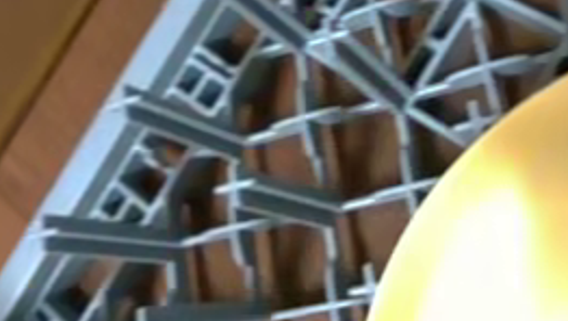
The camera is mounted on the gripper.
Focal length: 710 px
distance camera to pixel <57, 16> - 37.8 cm
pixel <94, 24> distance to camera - 38.1 cm
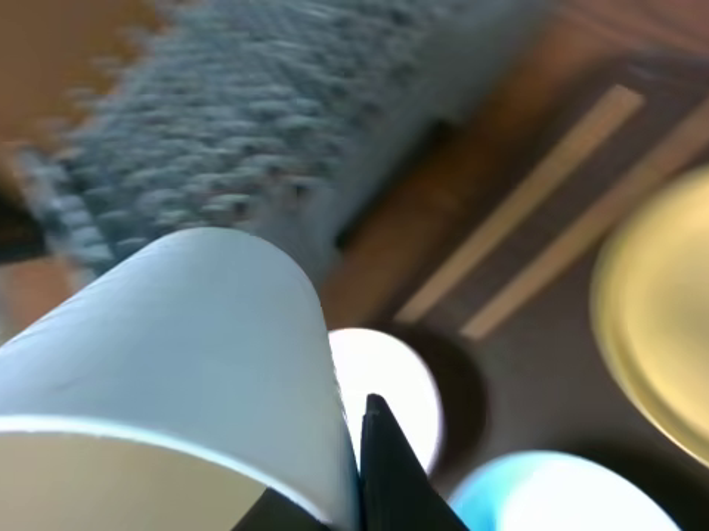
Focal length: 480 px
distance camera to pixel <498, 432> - 30.8 cm
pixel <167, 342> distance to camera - 7.5 cm
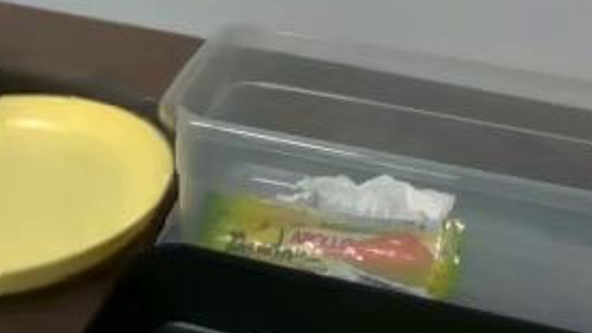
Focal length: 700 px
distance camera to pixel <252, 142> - 30.0 cm
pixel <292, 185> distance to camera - 32.5 cm
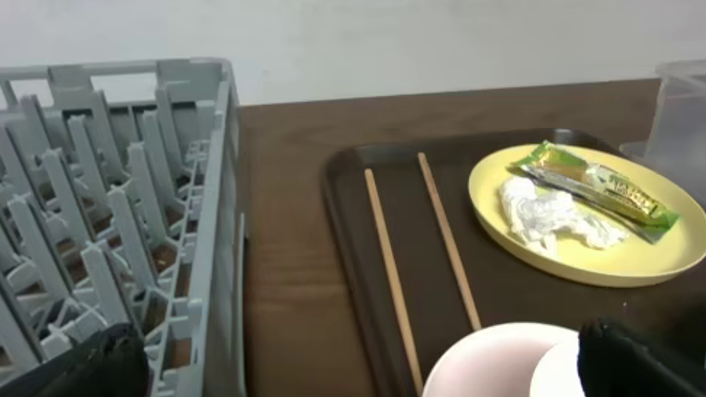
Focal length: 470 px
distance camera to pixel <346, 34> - 57.6 cm
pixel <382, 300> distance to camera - 32.1 cm
